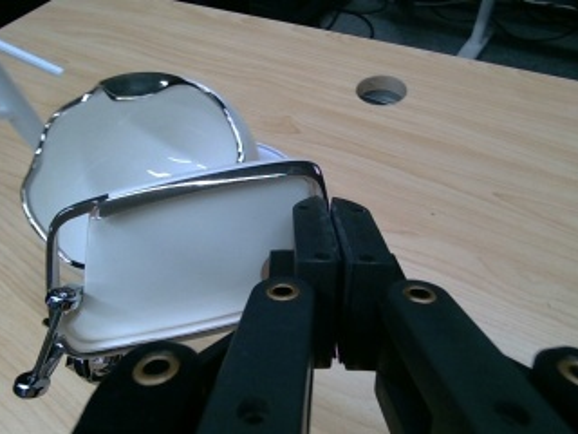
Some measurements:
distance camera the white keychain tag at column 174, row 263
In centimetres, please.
12.5
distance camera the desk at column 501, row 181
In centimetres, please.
30.3
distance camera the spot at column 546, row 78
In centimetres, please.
37.2
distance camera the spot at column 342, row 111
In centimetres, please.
37.3
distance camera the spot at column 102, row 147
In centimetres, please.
26.4
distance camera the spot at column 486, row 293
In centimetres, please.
24.9
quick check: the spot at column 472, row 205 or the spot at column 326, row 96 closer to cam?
spot at column 472, row 205
